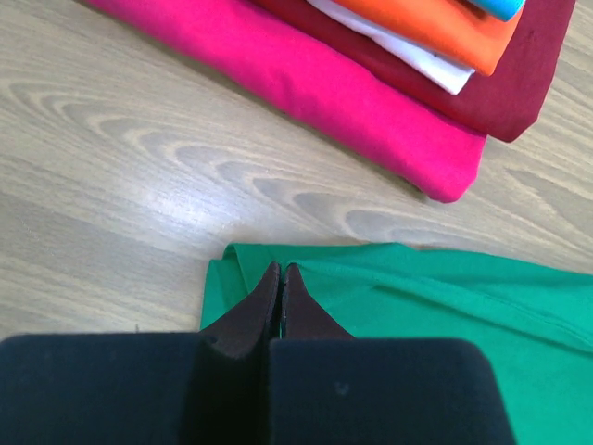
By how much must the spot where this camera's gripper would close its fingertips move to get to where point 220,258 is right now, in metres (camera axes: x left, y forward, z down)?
(0.041, 0.071, 0.000)

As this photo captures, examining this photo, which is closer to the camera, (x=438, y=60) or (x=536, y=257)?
(x=438, y=60)

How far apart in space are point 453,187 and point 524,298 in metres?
0.100

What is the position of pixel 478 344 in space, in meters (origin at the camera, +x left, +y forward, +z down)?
(-0.124, 0.248, 0.081)

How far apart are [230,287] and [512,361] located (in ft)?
0.672

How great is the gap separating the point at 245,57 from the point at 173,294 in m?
0.141

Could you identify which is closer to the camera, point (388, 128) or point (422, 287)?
point (388, 128)

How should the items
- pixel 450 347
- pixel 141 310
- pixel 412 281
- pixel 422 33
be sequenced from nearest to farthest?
1. pixel 450 347
2. pixel 422 33
3. pixel 141 310
4. pixel 412 281

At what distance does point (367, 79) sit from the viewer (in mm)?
210

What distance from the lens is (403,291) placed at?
23.7 centimetres

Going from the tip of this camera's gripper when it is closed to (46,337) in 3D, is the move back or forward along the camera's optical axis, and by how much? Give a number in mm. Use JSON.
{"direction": "back", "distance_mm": 115}

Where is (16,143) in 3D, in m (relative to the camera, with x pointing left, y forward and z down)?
(0.159, 0.202, -0.047)

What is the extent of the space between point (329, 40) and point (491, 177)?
0.150 meters

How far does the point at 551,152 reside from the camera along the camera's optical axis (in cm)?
27.0

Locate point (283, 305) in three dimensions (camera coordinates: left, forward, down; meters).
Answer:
(0.004, 0.101, 0.022)

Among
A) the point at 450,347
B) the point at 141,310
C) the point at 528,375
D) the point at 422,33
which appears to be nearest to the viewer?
the point at 450,347

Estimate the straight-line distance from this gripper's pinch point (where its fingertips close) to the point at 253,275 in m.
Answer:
0.068

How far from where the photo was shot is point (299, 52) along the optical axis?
20.2 centimetres

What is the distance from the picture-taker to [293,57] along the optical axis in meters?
0.202

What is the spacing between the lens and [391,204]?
0.796 ft

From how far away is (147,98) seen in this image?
0.709ft

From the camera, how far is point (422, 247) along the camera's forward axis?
0.246 metres

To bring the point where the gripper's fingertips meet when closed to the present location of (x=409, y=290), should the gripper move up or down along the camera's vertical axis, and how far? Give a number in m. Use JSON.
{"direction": "down", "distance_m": 0.022}

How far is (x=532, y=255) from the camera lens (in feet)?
0.861

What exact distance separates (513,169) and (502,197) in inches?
0.93
